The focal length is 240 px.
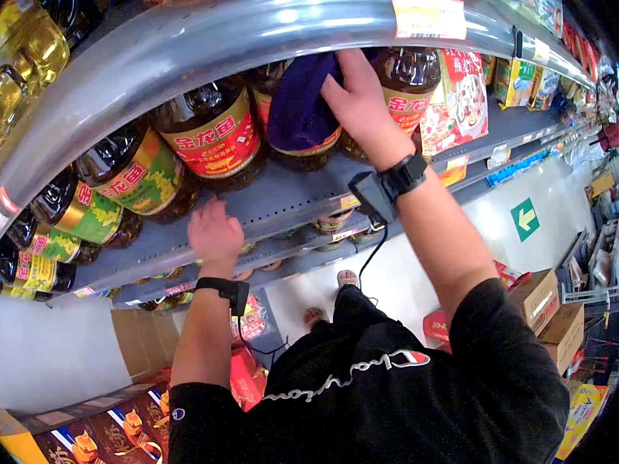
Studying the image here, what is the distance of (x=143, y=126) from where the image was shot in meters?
0.246

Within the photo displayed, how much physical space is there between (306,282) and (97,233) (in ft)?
3.699

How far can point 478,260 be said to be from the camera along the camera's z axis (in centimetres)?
23.8

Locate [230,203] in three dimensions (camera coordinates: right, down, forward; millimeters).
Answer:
(-159, -57, 459)

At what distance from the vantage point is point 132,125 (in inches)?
9.34

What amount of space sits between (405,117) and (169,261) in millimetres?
545

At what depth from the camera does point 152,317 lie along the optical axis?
3.646 feet

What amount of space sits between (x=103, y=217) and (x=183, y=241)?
18.3 cm

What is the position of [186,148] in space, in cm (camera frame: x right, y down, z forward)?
(-17.3, -11.8, 28.7)

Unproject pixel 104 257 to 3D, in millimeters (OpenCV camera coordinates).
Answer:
(-496, 70, 416)

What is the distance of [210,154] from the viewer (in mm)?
317

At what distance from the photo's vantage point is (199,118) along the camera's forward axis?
260mm

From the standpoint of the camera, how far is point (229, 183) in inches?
18.04

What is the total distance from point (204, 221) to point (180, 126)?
0.632ft

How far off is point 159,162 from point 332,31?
32.0cm

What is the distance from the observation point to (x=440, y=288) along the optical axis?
0.905 ft

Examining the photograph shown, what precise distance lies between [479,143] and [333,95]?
59.4 centimetres

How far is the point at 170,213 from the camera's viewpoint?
0.440 metres
